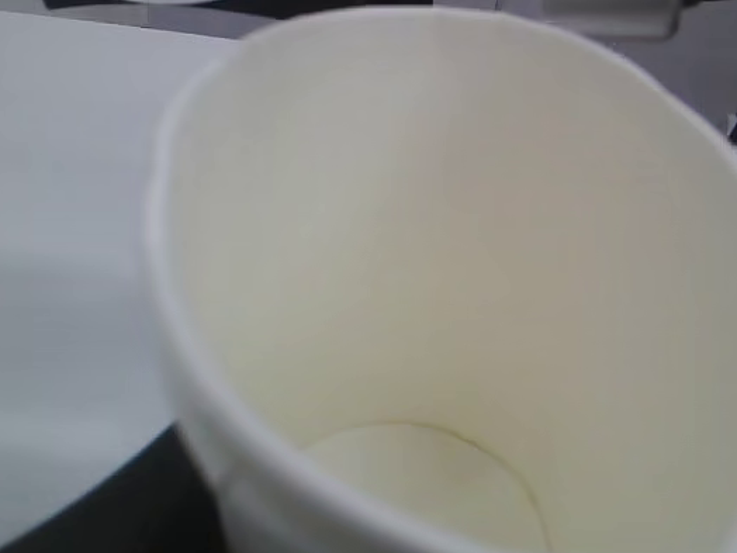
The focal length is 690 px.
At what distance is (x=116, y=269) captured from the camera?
0.931 feet

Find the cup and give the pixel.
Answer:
(473, 283)

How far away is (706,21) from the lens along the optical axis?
147.4 centimetres

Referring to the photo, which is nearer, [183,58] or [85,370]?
[85,370]

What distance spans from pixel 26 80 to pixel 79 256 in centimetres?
16.5

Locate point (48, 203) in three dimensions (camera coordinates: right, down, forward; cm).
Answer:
(-14.1, -3.3, 31.1)

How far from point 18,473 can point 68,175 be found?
0.16 m

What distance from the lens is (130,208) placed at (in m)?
0.32

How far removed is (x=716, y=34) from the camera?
149.9 centimetres

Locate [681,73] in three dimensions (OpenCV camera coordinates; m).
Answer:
(0.723, -0.468, 1.571)

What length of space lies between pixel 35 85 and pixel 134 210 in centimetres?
13.5

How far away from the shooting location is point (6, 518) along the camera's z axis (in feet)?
0.66

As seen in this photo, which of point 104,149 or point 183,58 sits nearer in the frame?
point 104,149

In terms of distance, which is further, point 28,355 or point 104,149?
point 104,149

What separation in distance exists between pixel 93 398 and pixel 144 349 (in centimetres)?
2.5

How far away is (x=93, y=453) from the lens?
0.22 m

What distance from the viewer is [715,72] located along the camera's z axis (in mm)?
1576

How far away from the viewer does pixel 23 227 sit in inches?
11.69
